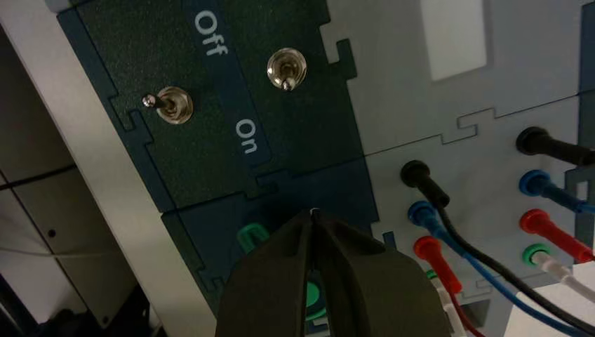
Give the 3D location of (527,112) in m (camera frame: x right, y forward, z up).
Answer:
(0.106, 0.136, 0.025)

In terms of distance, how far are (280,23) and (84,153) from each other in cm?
20.4

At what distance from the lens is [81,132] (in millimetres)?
230

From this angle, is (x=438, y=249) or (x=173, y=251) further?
(x=173, y=251)

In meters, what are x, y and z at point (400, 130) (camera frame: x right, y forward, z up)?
(0.049, 0.140, 0.017)

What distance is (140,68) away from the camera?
130mm

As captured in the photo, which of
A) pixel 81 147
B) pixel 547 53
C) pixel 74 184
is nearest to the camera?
pixel 547 53

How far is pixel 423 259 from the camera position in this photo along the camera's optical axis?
0.531 feet

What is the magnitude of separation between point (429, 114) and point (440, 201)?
42mm

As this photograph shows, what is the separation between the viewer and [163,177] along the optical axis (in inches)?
5.85

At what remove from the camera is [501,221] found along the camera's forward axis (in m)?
0.156

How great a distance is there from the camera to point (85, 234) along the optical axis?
15.36 inches

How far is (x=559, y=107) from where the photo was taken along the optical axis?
0.135 m

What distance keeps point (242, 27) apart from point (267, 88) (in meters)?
0.027

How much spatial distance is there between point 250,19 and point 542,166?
154 mm

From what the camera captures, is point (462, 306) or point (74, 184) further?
point (74, 184)

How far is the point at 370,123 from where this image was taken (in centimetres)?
13.8

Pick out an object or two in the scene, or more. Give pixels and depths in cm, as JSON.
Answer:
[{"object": "knob", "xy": [250, 235], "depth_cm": 15.7}]
